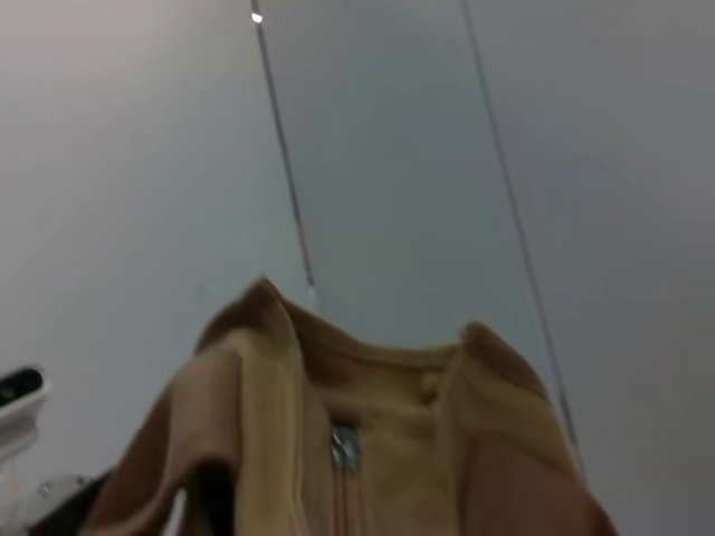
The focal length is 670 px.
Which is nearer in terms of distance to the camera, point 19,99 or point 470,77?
point 470,77

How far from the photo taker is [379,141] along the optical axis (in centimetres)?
82.0

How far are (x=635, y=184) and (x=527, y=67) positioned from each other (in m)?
0.160

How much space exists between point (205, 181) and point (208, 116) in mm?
98

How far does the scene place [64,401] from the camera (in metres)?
0.781

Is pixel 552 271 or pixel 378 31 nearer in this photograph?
pixel 552 271

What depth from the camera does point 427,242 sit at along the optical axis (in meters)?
0.754

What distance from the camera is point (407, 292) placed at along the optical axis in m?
0.789

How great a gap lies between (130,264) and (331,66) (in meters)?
0.367

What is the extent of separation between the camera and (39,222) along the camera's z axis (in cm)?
80.9

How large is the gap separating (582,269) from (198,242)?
0.521 meters

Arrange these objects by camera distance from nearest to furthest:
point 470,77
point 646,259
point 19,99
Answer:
point 646,259
point 470,77
point 19,99

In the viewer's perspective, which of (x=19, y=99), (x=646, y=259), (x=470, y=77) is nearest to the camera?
(x=646, y=259)

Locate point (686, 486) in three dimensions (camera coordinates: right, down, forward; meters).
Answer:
(0.244, 0.165, 0.520)

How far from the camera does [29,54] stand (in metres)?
0.853

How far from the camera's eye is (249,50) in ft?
3.348

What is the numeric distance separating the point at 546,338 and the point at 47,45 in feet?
2.335

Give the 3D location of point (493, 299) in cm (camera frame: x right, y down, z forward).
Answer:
(12.8, 3.0, 67.4)

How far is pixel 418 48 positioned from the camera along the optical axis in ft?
2.464

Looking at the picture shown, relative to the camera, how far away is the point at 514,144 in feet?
2.107

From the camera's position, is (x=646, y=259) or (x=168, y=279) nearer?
(x=646, y=259)

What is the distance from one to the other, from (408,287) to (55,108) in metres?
0.494

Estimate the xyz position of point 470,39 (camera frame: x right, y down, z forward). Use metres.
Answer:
(0.106, -0.232, 0.685)
